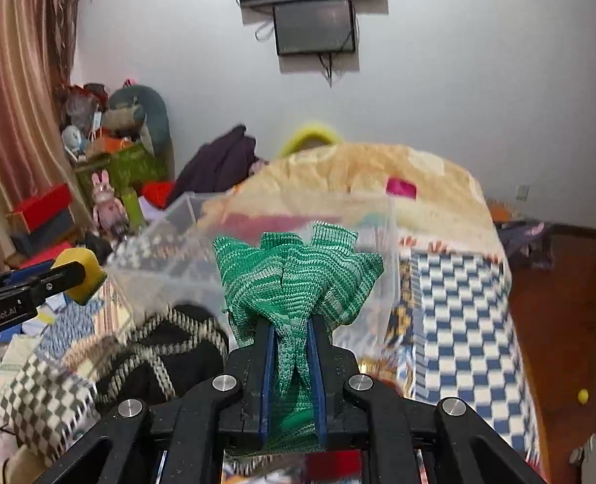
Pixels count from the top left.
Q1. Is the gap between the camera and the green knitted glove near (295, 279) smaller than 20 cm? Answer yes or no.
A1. yes

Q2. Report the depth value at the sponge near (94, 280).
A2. 20.2 cm

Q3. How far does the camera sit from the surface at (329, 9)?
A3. 115.2 cm

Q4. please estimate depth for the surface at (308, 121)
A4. 156.9 cm

